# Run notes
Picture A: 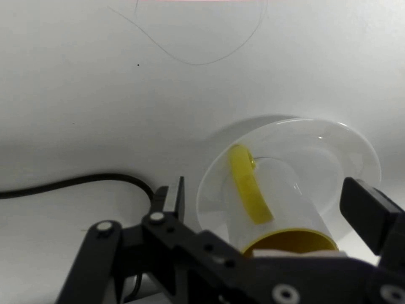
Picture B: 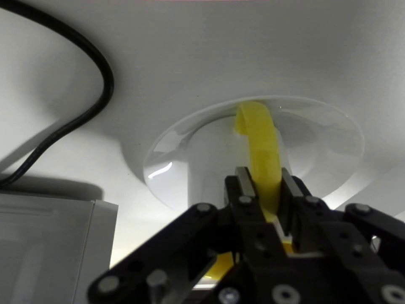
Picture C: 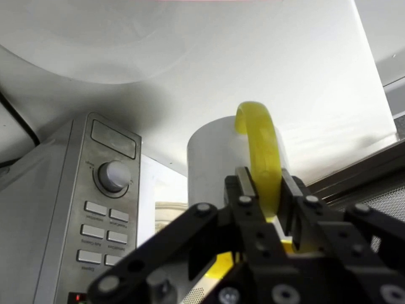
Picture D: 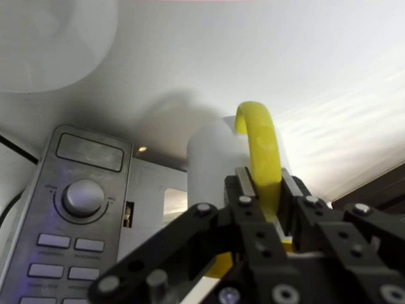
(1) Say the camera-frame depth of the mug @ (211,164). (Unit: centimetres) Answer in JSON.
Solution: {"result_cm": 19.9}
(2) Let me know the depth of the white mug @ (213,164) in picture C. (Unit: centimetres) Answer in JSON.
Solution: {"result_cm": 19.8}
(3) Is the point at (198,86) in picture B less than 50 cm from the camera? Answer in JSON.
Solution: {"result": true}
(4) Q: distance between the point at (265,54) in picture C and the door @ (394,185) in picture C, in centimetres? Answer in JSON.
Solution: {"result_cm": 31.2}
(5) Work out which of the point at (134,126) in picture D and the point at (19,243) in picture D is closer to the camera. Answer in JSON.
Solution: {"result": "point at (19,243) in picture D"}
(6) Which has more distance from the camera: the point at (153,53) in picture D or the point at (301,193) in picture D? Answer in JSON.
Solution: {"result": "point at (153,53) in picture D"}
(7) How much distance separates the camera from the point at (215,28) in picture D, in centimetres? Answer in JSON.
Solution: {"result_cm": 22.9}
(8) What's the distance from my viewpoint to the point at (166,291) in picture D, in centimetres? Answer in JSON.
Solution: {"result_cm": 8.5}
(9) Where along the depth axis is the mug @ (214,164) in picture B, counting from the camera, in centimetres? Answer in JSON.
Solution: {"result_cm": 19.9}
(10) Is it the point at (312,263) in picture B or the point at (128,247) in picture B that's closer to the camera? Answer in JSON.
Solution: {"result": "point at (312,263) in picture B"}
